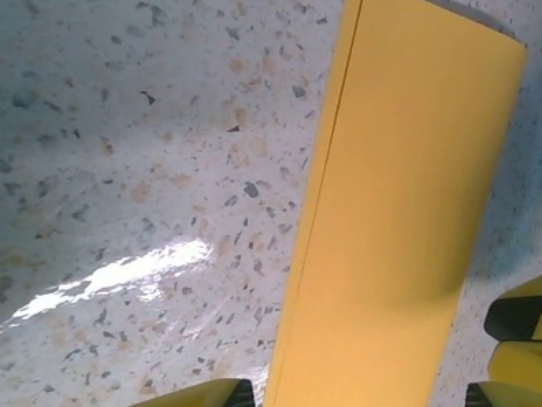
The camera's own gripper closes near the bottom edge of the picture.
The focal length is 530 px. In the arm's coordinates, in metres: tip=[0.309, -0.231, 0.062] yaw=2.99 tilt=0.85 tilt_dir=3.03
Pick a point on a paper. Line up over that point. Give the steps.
Paper: at (423, 85)
Where the gripper would land: (193, 291)
Offset right in the image ≈ 0.085 m
Offset up in the image ≈ 0.034 m
Image right, in the arm's axes = (cos(yaw), sin(yaw)) = (cos(2.99), sin(2.99)) = (-0.989, 0.151)
Image up, in the arm's axes = (-sin(yaw), cos(yaw)) = (-0.151, -0.989)
Move = offset right × image right + offset up × image up = 0.085 × (-0.989, 0.151) + 0.034 × (-0.151, -0.989) = (-0.089, -0.021) m
Target = tip + move = (0.309, -0.231) + (-0.089, -0.021) = (0.220, -0.252) m
Distance to move = √((-0.089)² + (-0.021)²) = 0.091 m
Lined up to begin with (within 0.02 m)? 0.091 ≥ 0.02, so no
